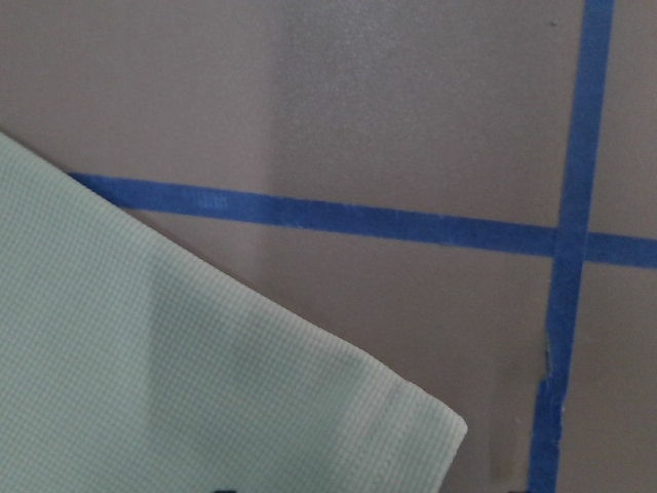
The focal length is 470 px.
Roughly how far is point (114, 295) from point (575, 430) in the actual scene in cm?
16.1
Estimate the camera's range to point (638, 135). Answer in cm.
15.9
Estimate the camera's range to point (384, 391). Answer in cm.
15.5
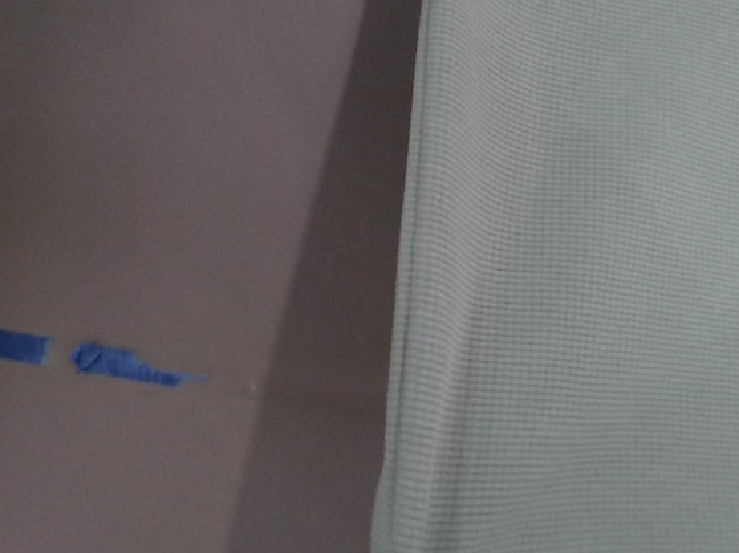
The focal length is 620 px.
Roughly how far is point (52, 76) from point (543, 179) in the actual scene in cm?
17.4
Estimate the camera's range to point (228, 12). Answer in cm.
21.9
Estimate the camera's range to point (543, 179). Answer in cm.
21.6
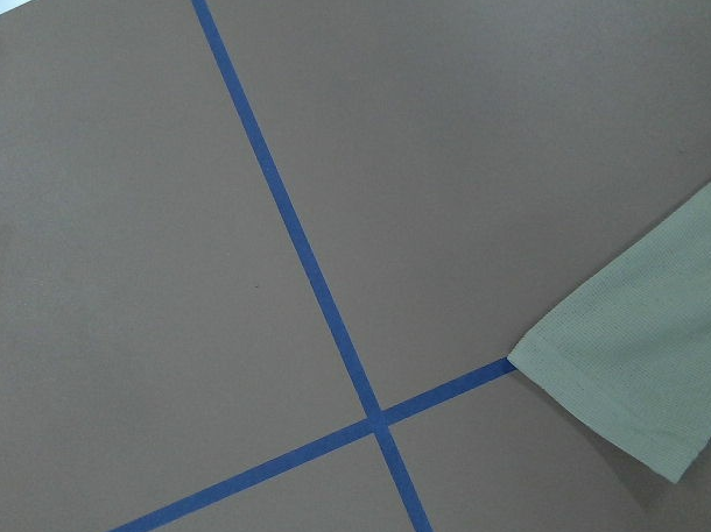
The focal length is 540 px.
Roughly how far is point (203, 391) from point (659, 241) in the actual scene in cm?
31.0
Estimate the camera's range to point (659, 241). Answer in cm.
34.9
Estimate the camera's range to point (367, 423). Answer in cm.
34.3
